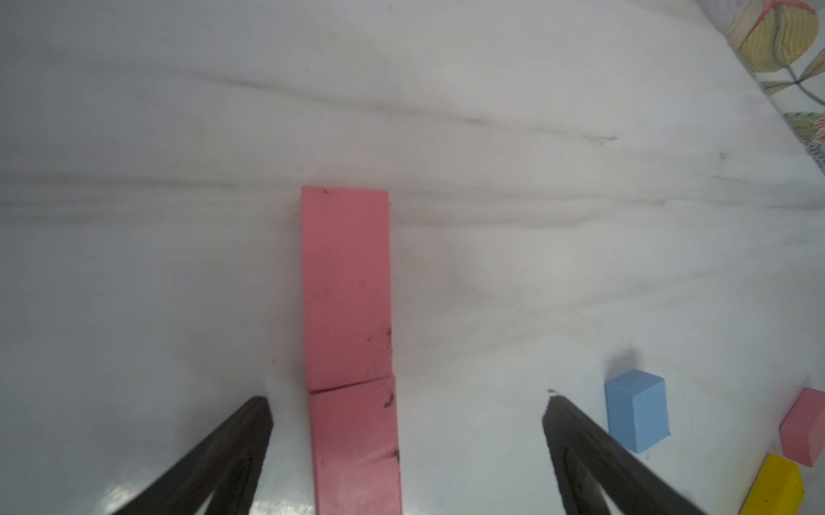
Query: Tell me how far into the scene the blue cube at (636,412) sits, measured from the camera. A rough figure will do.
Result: 6 inches
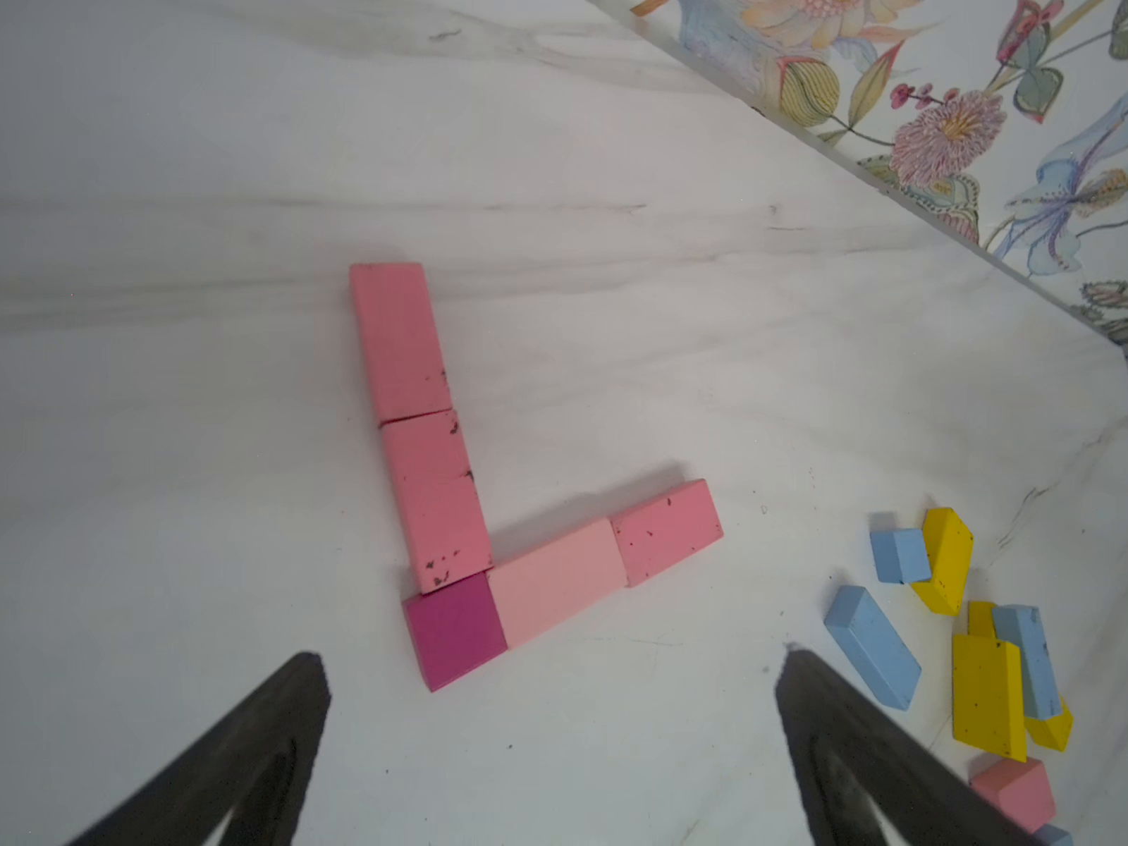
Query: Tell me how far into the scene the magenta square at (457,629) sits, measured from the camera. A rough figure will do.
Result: 7 inches
